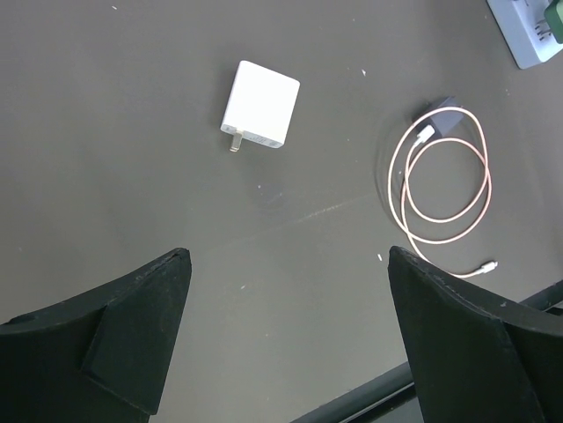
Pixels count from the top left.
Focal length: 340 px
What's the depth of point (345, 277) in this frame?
Depth: 342 millimeters.

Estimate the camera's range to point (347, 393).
349 millimeters, roughly.

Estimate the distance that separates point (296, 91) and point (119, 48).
Estimated: 150 millimeters.

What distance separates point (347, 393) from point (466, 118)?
I get 320 millimeters.

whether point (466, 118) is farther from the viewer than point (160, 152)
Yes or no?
yes

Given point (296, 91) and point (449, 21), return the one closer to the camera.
Point (296, 91) is nearer.

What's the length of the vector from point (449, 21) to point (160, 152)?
Roughly 330 millimeters.

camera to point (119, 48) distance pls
Roughly 281 millimeters from the viewpoint.

